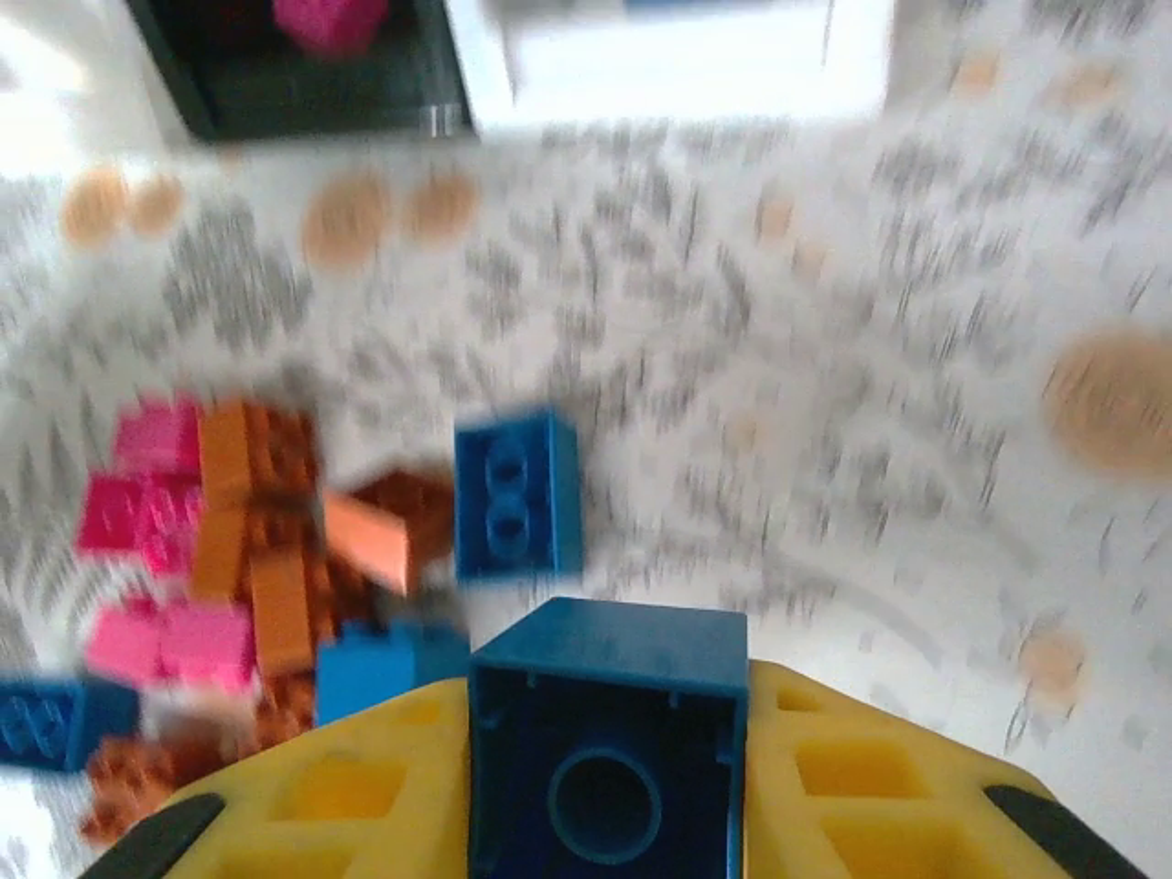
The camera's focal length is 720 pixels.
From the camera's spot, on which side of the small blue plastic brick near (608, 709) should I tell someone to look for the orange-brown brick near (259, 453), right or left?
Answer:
left
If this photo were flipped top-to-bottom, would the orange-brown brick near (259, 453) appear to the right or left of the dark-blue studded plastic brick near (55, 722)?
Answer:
right
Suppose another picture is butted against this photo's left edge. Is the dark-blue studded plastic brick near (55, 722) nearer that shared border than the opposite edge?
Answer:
yes
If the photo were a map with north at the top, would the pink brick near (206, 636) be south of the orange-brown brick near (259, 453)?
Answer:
yes
